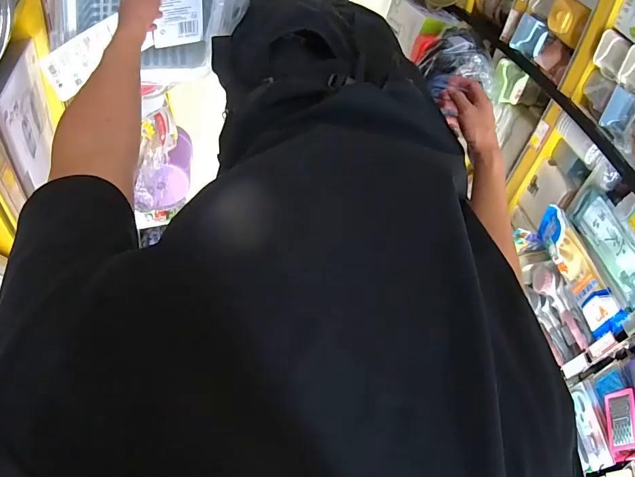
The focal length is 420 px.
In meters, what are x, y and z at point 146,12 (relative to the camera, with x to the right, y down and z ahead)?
(-0.222, -0.312, 0.473)

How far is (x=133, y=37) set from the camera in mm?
423

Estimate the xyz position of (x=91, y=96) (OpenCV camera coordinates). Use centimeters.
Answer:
(-20.9, -13.9, 33.7)

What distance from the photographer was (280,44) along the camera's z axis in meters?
0.516

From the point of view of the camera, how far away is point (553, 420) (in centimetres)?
22.6

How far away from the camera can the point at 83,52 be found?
56.0 cm

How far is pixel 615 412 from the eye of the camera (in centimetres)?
81.1

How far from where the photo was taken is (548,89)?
947 millimetres

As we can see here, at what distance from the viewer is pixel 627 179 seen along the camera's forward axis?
2.472ft

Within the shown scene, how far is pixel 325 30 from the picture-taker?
49.8cm

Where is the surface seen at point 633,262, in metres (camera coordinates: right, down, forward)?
(0.778, 0.046, 0.804)

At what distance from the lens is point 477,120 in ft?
1.682
